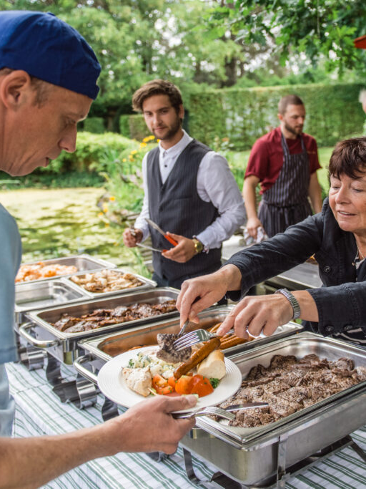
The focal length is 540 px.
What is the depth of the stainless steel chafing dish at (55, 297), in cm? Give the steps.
Endpoints: (15, 325), (91, 296)
Real size ≈ 39.3 cm
Size in the image = √((91 − 15)² + (325 − 296)²) = 81 px
Depth = focal length × real size ÷ size in the image = 540 × 39.3 ÷ 81 = 262.0 cm
